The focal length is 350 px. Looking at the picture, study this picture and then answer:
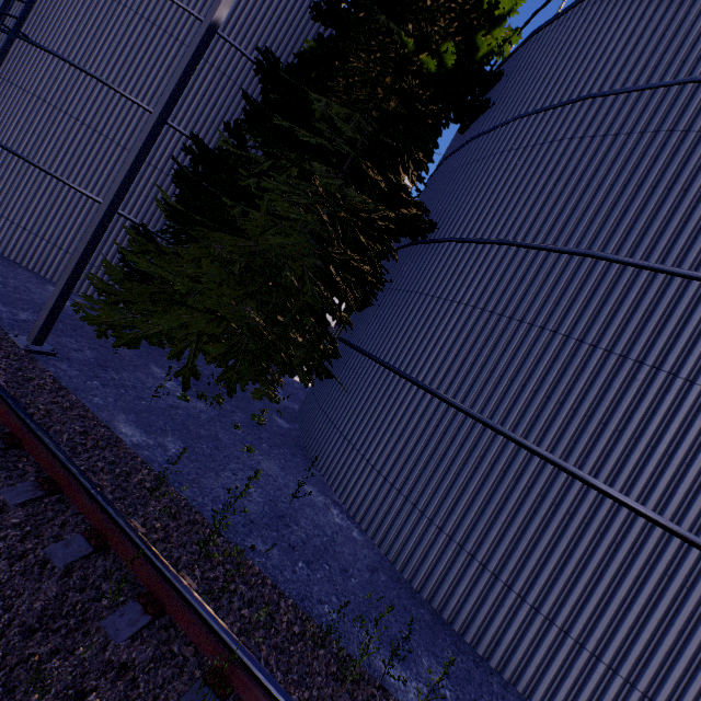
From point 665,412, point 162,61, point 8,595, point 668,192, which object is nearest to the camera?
point 8,595

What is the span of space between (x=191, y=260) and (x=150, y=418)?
18.7 feet

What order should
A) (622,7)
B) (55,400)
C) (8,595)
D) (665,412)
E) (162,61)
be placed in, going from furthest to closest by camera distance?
(162,61), (622,7), (55,400), (665,412), (8,595)

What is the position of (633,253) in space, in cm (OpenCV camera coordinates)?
(419, -144, 519)

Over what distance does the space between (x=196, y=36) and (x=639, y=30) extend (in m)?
7.86

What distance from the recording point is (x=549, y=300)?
566cm

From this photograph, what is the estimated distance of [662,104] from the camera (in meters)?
5.62

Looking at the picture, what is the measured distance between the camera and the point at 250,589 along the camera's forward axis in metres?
3.58

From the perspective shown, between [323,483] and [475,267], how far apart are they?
534cm

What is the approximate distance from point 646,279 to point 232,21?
43.3ft

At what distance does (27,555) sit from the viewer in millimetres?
2688

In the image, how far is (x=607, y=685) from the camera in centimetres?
417

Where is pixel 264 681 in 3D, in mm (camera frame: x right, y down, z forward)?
(-620, 2389, 2527)

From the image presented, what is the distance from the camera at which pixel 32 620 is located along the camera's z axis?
91.4 inches

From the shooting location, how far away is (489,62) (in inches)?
336

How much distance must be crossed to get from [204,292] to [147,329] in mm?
1620

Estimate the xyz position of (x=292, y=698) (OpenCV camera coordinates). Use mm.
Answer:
(-412, 2492, 2512)

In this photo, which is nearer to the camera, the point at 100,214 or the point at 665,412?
the point at 665,412

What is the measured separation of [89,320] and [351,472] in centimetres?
607

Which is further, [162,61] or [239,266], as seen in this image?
[162,61]

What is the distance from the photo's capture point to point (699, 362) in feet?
14.7

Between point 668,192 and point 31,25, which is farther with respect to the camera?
point 31,25

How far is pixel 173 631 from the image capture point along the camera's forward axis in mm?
2729
